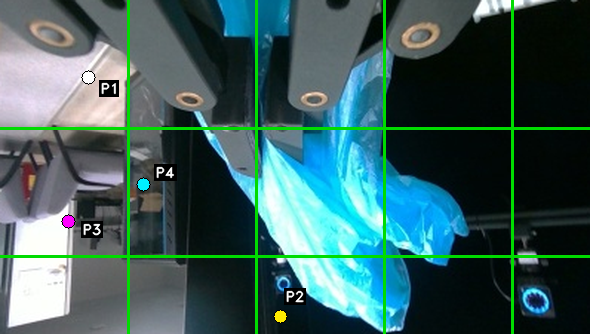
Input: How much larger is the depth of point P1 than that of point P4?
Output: 0.32 m, approximately.
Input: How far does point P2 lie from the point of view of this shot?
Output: 1.39 m or so.
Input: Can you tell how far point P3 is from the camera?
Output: Close to 4.23 m.
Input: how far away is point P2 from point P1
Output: Close to 1.87 m.
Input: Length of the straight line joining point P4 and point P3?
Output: They're about 3.37 m apart.
